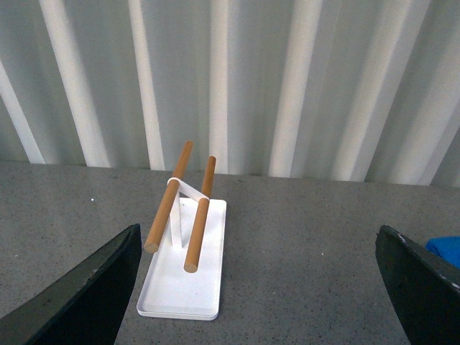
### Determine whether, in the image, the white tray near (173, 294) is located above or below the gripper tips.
Below

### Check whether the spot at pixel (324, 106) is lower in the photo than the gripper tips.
No

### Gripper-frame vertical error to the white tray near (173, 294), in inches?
Down 10.8 inches

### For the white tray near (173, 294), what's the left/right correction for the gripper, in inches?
Left 3.5 inches

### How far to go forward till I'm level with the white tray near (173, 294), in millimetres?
About 189 millimetres

